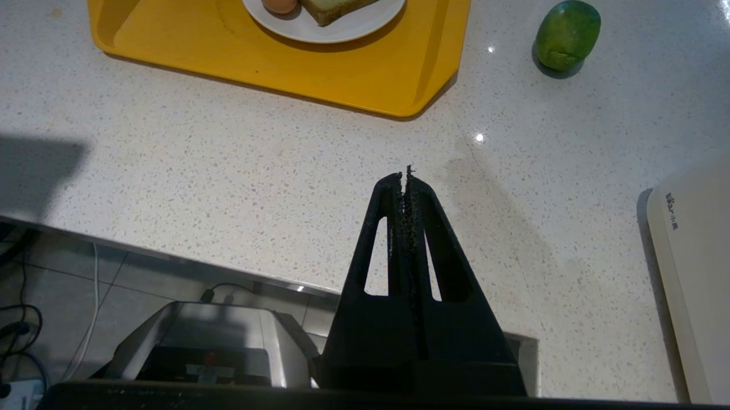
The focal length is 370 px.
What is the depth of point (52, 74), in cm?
40.0
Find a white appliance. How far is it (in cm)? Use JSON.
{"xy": [688, 208], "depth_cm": 29.8}
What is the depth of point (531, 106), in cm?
40.4
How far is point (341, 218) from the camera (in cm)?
34.6
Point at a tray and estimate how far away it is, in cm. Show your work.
Position in the image: (381, 73)
Opposite edges: (129, 58), (459, 58)
Size in the image = 459 - 129 = 330 px
True size ≈ 36.0 cm
Depth = focal length × true size / size in the image = 370 × 36.0 / 330 = 40.4 cm
